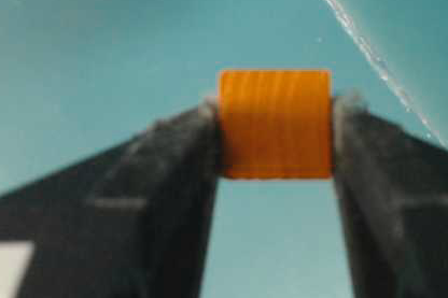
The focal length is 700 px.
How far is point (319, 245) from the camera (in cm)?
32.0
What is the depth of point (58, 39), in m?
0.32
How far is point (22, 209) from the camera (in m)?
0.09
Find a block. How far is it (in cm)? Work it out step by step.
Position in the image: (275, 123)
Opposite edges: (274, 70), (274, 179)
Apparent size = 179 − 70 = 109 px
Real size ≈ 2.3 cm
Depth = focal length × real size ÷ apparent size = 700 × 2.3 ÷ 109 = 14.8 cm
